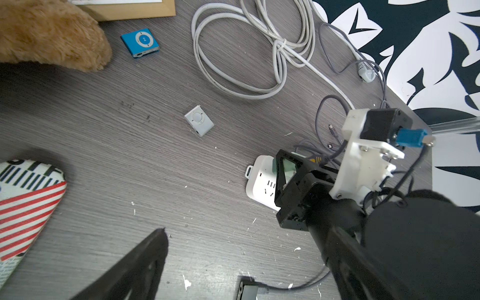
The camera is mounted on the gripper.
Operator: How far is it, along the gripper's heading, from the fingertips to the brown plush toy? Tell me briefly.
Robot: Around 0.13 m forward.
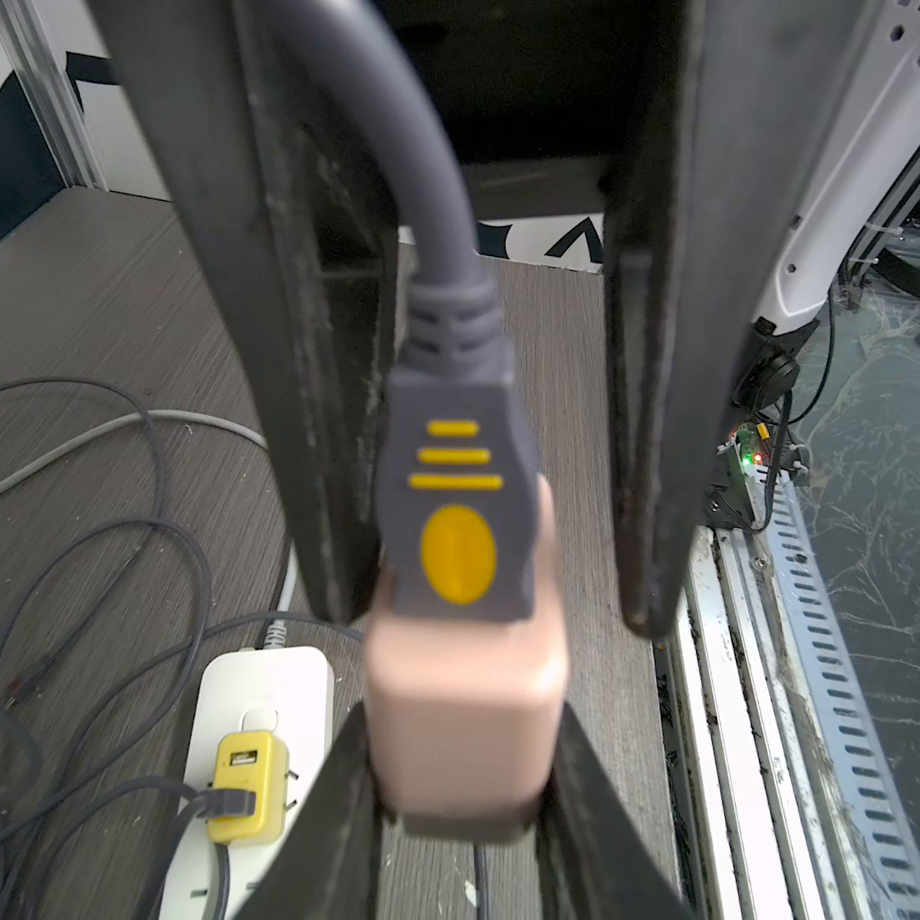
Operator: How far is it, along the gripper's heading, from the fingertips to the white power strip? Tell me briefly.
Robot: Around 0.15 m forward.
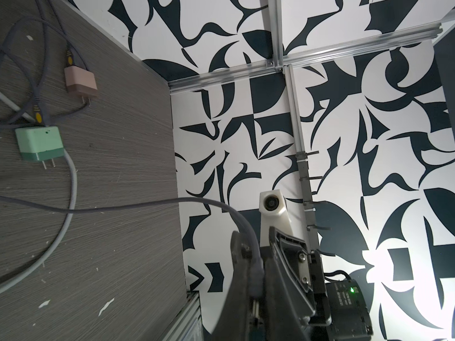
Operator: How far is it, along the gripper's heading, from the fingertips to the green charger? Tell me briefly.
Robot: Around 0.20 m forward.
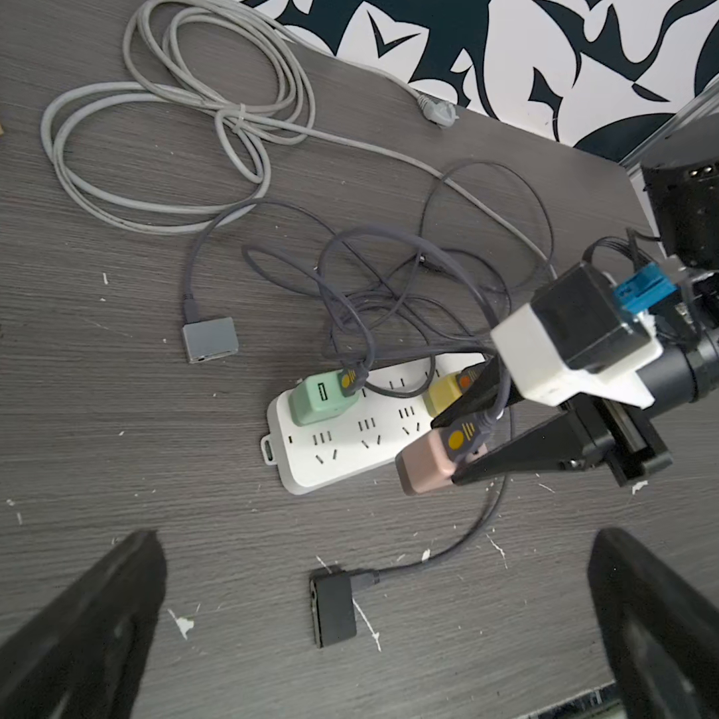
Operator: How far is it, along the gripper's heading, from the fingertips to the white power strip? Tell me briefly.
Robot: Around 0.20 m forward.
